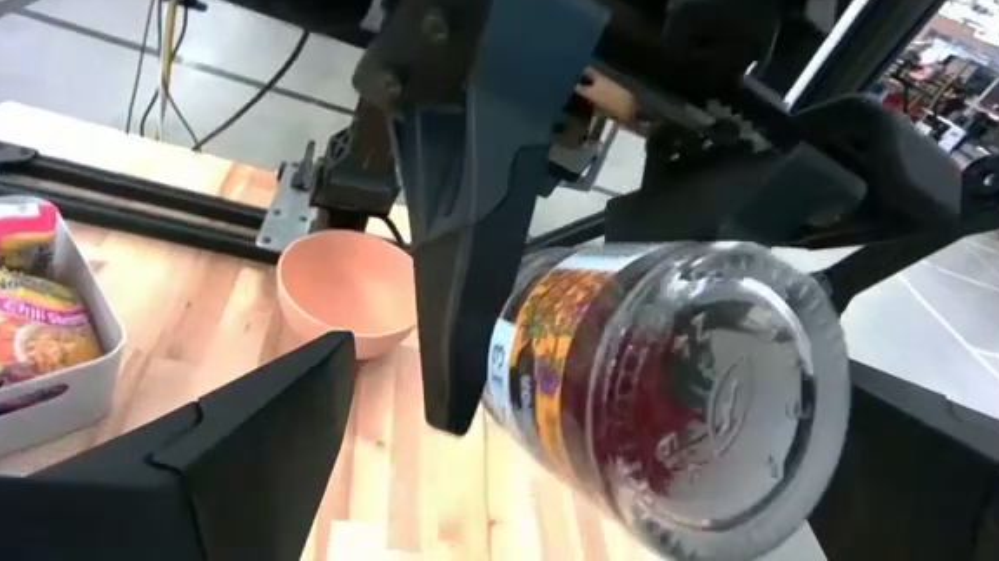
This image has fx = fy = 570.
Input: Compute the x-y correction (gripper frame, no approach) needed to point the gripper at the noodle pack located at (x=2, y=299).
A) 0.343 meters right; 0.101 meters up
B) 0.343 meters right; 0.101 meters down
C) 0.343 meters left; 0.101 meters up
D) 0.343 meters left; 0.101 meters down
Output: D
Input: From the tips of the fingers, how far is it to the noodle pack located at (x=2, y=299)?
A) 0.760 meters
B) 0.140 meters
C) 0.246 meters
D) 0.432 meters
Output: D
